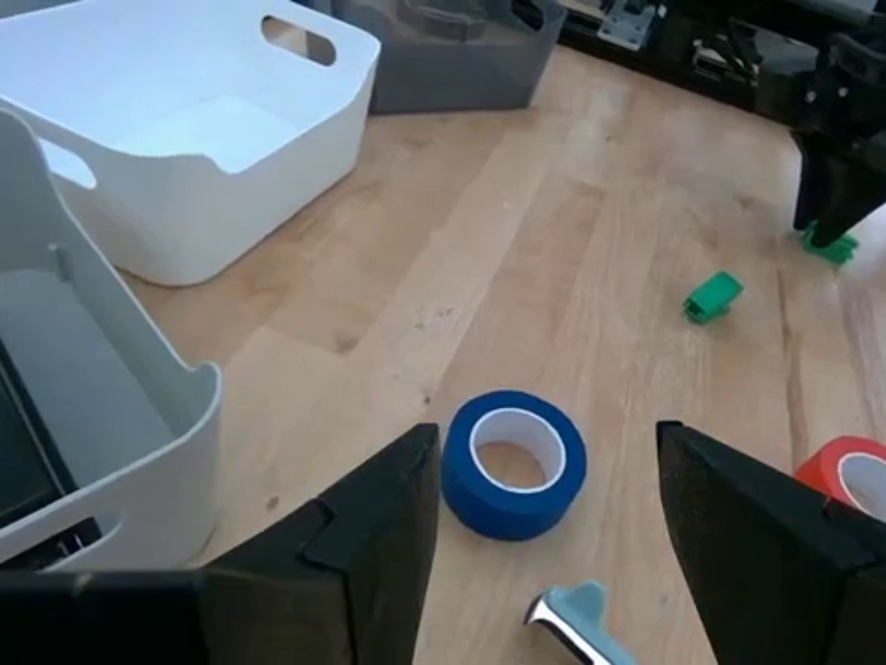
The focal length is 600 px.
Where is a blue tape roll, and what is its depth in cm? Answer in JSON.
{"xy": [508, 514], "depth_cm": 23.2}
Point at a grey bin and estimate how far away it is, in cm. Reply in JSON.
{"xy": [462, 58], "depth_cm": 46.2}
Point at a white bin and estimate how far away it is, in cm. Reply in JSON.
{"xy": [196, 126], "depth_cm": 39.7}
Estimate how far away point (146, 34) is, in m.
0.354
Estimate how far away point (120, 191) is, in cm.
25.4
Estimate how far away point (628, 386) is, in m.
0.325
